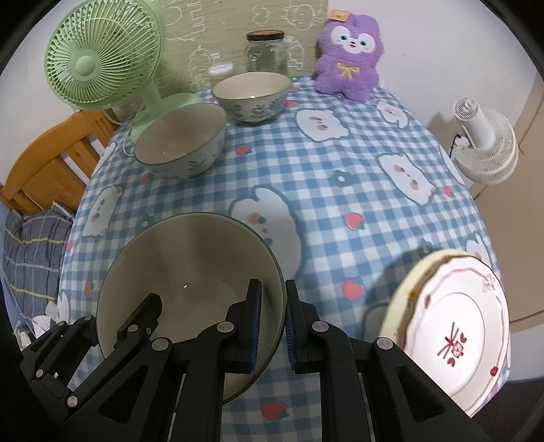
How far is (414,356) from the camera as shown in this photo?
129 mm

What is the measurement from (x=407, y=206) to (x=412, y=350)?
0.601 ft

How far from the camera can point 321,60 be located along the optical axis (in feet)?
1.028

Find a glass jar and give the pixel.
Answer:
[267,49]

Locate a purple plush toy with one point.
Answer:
[350,51]

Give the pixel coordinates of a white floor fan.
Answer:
(486, 143)

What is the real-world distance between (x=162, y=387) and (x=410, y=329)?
16.3 centimetres

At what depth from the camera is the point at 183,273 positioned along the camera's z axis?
0.510 feet

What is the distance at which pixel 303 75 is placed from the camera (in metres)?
0.400

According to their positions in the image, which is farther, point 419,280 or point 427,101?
point 427,101

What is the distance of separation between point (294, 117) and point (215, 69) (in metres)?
0.200

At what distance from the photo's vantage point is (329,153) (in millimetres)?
275

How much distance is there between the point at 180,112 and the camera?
0.809 feet

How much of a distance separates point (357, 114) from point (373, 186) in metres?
0.184

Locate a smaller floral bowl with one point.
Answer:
(252, 94)

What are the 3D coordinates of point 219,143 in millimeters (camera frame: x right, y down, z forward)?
(-60, -104, 223)

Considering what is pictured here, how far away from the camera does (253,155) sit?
28.1 centimetres

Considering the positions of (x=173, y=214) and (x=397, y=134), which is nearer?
(x=173, y=214)

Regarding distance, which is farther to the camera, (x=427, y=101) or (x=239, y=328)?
(x=427, y=101)

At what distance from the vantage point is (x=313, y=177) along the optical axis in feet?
0.842

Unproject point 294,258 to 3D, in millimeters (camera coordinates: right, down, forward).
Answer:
(24, 25, 211)

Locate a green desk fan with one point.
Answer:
[102,61]

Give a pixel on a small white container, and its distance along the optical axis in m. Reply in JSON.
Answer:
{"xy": [221, 71], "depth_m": 0.313}
